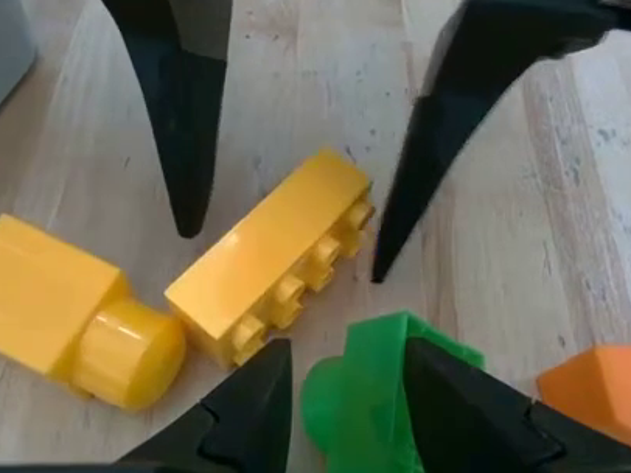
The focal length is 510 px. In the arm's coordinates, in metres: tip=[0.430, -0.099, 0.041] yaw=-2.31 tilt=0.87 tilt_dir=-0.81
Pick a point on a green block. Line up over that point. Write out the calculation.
Green block: pixel (379, 433)
Where the gripper would land: (335, 373)
Offset right in the image ≈ 0.008 m
Offset up in the image ≈ -0.016 m
Image right, in the arm's axes = (cos(yaw), sin(yaw)) = (cos(-2.31), sin(-2.31)) = (-0.674, -0.739)
Image up, in the arm's axes = (-sin(yaw), cos(yaw)) = (0.739, -0.674)
Move = offset right * image right + offset up * image up = 0.008 * (-0.674, -0.739) + (-0.016) * (0.739, -0.674) = (-0.017, 0.005) m
Target = tip + move = (0.430, -0.099) + (-0.017, 0.005) = (0.413, -0.094) m
Distance to move = sqrt((-0.017)^2 + 0.005^2) = 0.018 m
Lined up already (within 0.02 m)? 0.018 < 0.02, so yes
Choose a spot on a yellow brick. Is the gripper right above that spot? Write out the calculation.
Yellow brick: pixel (269, 254)
Where the gripper would land: (335, 373)
Offset right in the image ≈ -0.016 m
Offset up in the image ≈ 0.031 m
Image right, in the arm's axes = (cos(yaw), sin(yaw)) = (cos(-2.31), sin(-2.31)) = (-0.674, -0.739)
Image up, in the arm's axes = (-sin(yaw), cos(yaw)) = (0.739, -0.674)
Move = offset right * image right + offset up * image up = -0.016 * (-0.674, -0.739) + 0.031 * (0.739, -0.674) = (0.034, -0.009) m
Target = tip + move = (0.430, -0.099) + (0.034, -0.009) = (0.464, -0.108) m
Distance to move = sqrt(0.034^2 + (-0.009)^2) = 0.035 m
Lined up (within 0.02 m)? 0.035 >= 0.02, so no
